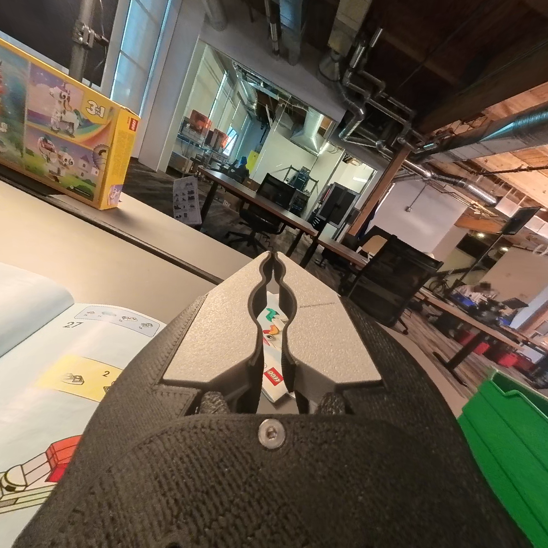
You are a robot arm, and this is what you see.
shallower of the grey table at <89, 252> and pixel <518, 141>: the grey table at <89, 252>
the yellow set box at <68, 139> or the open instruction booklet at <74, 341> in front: the open instruction booklet
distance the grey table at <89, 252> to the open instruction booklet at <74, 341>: 14 centimeters
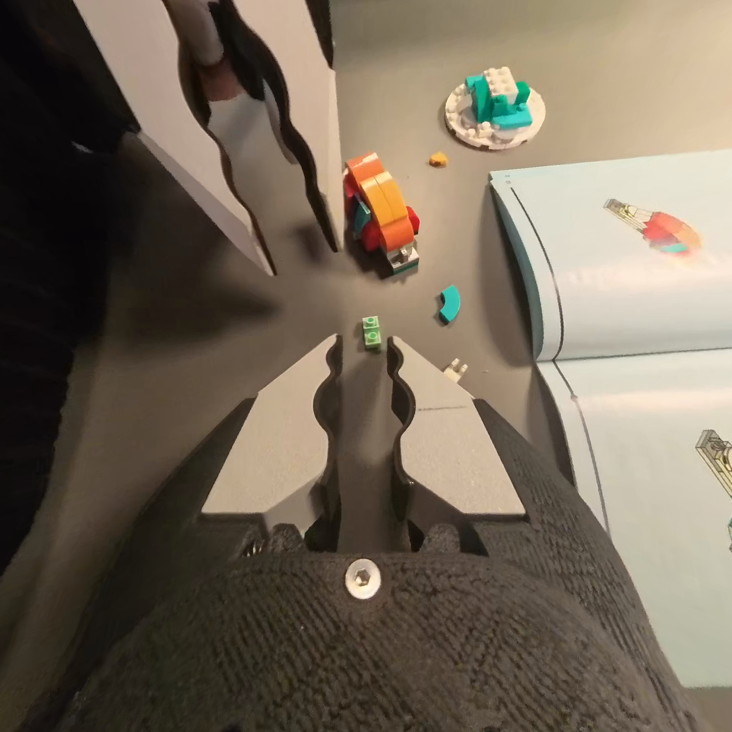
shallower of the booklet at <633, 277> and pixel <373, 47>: the booklet at <633, 277>
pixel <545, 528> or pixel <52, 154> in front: pixel <545, 528>
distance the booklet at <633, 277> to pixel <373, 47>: 26 centimeters
